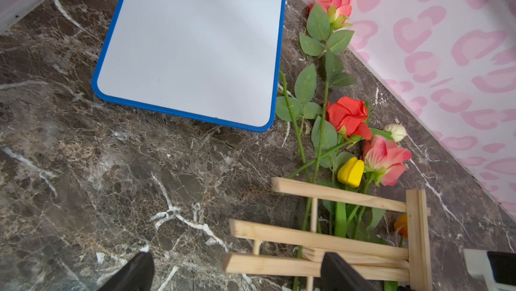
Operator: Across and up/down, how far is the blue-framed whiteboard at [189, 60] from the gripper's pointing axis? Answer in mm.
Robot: You'd move 58 mm left and 72 mm up.
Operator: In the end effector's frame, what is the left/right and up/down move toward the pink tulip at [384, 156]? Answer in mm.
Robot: Aligning the claw with the pink tulip at [384, 156] in the gripper's frame takes 246 mm right and 68 mm down.
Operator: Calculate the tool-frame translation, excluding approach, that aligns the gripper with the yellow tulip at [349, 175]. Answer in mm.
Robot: Move the gripper 174 mm right and 81 mm down.
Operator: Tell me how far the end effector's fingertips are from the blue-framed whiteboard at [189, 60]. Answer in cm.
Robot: Approximately 21.9 cm.
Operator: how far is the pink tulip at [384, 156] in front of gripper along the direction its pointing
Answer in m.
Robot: It's 0.225 m.
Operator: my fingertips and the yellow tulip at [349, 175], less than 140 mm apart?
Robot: no
